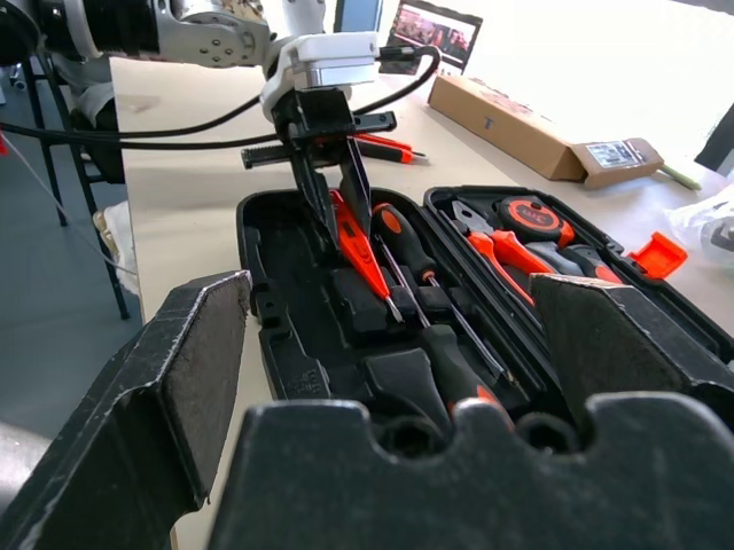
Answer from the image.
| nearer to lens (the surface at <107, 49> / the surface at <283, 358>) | the surface at <283, 358> |
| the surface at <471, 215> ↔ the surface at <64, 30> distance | 31.0 centimetres |
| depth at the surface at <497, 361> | 25.3 centimetres |
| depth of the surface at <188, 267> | 27.8 centimetres |
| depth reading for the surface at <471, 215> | 37.5 centimetres |
